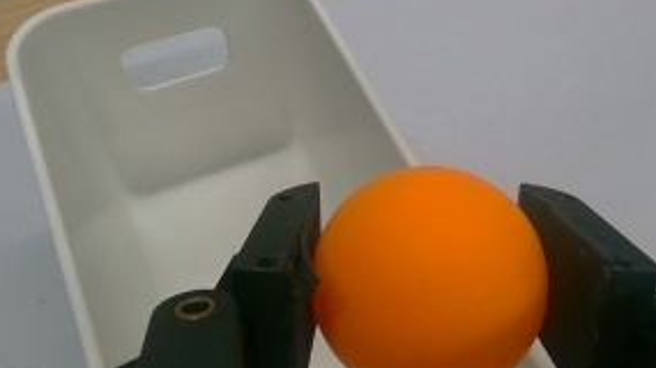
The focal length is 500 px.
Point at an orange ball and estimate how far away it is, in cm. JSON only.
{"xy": [431, 295], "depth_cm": 7.9}
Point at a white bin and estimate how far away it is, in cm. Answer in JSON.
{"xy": [196, 100], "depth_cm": 21.4}
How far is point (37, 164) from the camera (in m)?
0.133
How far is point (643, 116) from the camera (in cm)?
28.9
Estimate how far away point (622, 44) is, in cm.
31.7
